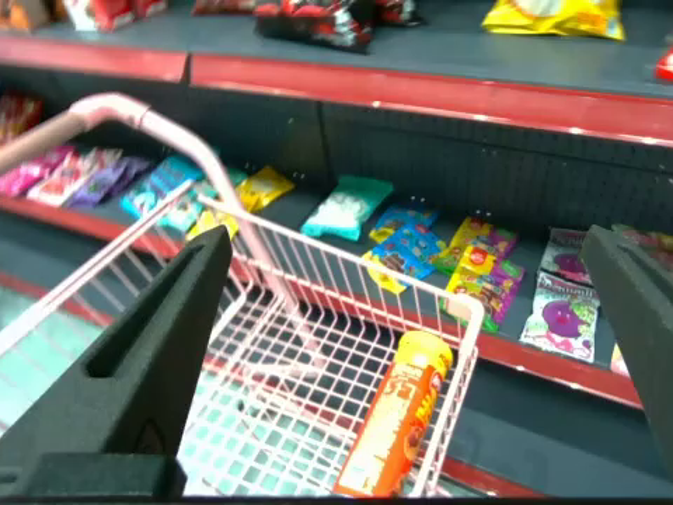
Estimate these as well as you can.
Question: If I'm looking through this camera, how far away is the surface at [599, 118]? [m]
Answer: 0.403 m, roughly.

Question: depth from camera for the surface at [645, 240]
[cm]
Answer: Its depth is about 72.2 cm.

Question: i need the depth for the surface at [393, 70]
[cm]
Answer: Depth: 48.8 cm.

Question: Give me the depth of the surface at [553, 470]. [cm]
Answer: Close to 86.3 cm.

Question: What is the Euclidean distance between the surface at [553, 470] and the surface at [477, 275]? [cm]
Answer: Looks like 47.6 cm.

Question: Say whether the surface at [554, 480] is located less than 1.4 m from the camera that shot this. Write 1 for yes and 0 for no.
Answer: 1

